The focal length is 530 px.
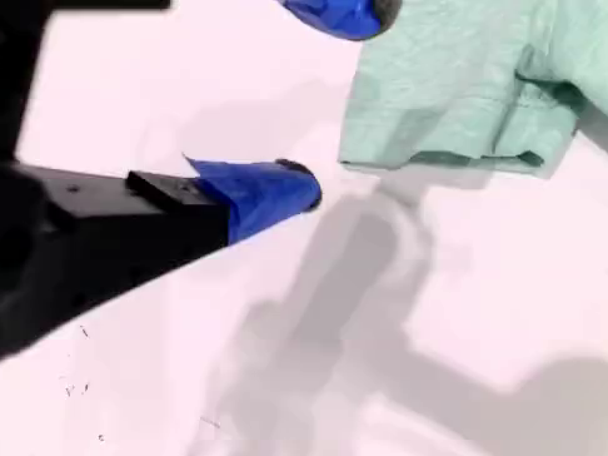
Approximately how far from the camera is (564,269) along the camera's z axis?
0.380ft

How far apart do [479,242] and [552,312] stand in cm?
2.4

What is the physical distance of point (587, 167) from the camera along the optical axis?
0.113 m

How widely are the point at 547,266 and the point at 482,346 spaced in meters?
0.027

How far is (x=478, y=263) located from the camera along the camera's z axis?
0.426 feet

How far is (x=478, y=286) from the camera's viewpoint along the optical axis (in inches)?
5.11

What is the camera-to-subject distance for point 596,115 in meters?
0.113

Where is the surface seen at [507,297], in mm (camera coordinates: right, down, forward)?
(48, 18, 125)

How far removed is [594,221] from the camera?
112 mm

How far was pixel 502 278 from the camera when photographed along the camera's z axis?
0.126 meters

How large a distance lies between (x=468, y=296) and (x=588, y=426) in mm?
39

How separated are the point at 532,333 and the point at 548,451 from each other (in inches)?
1.08

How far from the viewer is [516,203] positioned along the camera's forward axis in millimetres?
124

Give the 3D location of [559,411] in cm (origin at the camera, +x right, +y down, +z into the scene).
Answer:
(5.6, 4.4, 11.6)

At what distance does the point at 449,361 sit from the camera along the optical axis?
13.5 centimetres

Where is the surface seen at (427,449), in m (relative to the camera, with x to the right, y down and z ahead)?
(0.032, 0.062, 0.138)

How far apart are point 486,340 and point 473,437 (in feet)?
0.085
